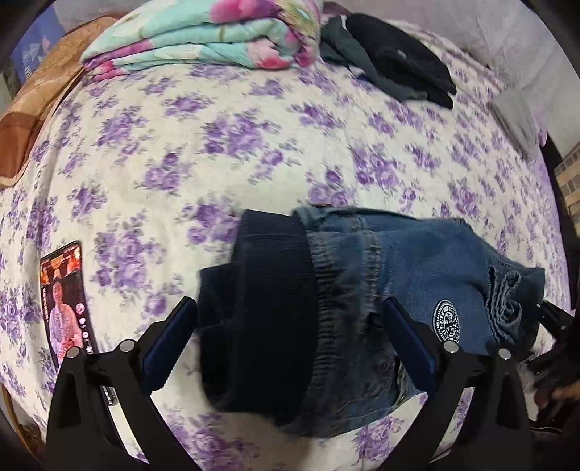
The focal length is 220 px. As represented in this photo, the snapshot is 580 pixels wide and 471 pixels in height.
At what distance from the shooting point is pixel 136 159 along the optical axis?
0.578 ft

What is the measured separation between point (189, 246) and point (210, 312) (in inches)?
2.66

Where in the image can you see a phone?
[67,301]

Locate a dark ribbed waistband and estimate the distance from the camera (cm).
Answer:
(261, 326), 10.1 cm

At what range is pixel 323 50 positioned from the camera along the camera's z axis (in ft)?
0.98

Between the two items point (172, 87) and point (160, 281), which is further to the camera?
point (172, 87)

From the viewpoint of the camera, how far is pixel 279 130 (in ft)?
0.69

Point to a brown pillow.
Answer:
[36,108]

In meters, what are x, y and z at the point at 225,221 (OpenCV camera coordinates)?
(-0.050, -0.013, 0.171)

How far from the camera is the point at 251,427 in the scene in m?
0.12

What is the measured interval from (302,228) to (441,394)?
0.11m

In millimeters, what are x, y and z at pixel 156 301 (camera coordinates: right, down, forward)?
(-99, 48, 142)

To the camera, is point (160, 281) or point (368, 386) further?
point (160, 281)

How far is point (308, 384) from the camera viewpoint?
0.09 m

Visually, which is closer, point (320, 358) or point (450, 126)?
point (320, 358)

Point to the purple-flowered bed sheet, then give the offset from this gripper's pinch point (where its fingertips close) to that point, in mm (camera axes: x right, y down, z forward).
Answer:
(203, 151), offset (-80, -117, 60)

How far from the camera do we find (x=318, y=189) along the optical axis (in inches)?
7.61

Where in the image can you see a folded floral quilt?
(218,37)

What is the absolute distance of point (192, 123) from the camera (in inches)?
7.85

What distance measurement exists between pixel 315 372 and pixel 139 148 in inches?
9.75

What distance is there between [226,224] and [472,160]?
1.360 feet

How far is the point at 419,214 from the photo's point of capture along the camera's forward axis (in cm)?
21.1
